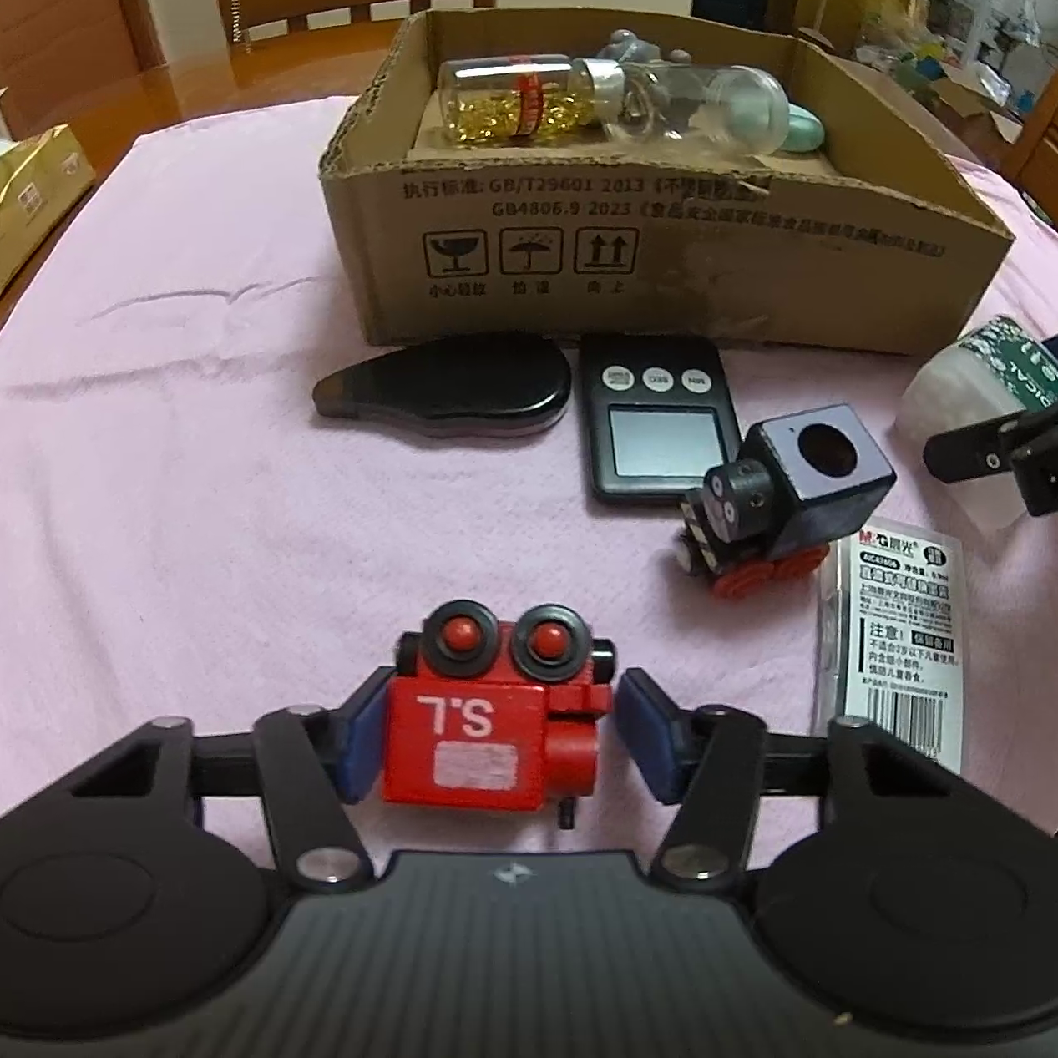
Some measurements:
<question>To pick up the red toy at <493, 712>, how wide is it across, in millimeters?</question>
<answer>46</answer>
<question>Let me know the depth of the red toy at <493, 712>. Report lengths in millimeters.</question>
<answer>127</answer>
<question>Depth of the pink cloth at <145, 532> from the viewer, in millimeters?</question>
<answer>184</answer>
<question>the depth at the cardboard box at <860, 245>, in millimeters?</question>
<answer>172</answer>
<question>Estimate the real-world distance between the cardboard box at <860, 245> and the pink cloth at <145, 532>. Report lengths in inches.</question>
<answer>10.3</answer>
